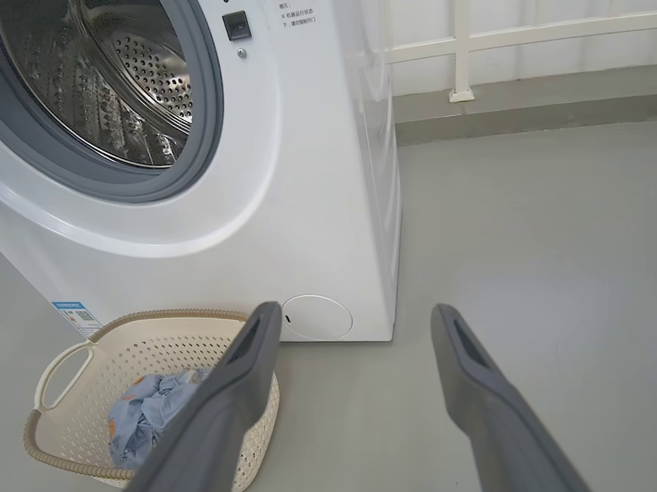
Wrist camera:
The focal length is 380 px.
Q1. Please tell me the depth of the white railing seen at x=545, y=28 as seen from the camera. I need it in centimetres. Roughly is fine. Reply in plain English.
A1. In this image, the depth of the white railing seen at x=545, y=28 is roughly 94 cm.

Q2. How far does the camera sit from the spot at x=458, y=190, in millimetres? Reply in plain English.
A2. The distance between the lens and the spot at x=458, y=190 is 865 mm.

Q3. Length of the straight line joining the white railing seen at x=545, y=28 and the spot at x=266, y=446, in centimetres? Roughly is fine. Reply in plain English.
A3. In the real scene, the white railing seen at x=545, y=28 and the spot at x=266, y=446 are separated by 111 cm, point to point.

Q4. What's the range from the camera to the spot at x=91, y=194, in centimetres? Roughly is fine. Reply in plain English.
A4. Measured from the camera, the spot at x=91, y=194 is 49 cm away.

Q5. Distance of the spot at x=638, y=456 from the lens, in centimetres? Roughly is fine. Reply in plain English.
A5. The z-distance from the camera to the spot at x=638, y=456 is 40 cm.

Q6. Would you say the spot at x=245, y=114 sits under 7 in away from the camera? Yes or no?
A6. No

